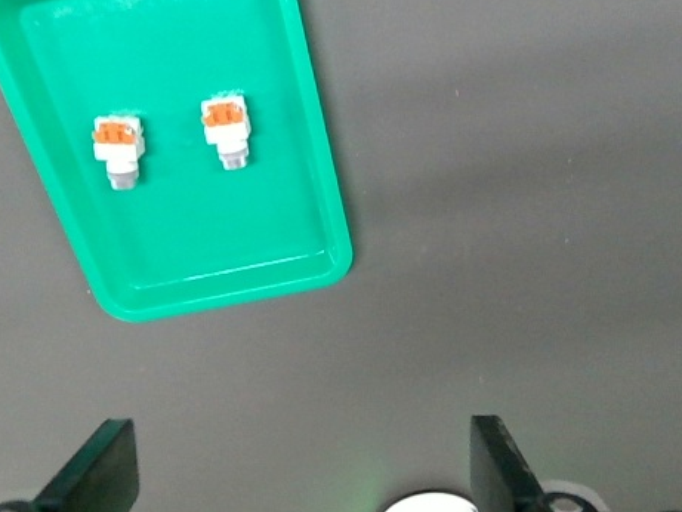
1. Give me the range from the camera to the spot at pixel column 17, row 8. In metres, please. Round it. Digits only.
0.48
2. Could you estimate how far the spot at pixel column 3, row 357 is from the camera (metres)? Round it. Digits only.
0.64
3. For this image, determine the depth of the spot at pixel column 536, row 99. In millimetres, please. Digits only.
524
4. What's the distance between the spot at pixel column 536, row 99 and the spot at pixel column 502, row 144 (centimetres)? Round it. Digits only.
5
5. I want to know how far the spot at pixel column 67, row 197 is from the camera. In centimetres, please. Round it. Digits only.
53
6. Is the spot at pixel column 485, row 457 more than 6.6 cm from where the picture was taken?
Yes
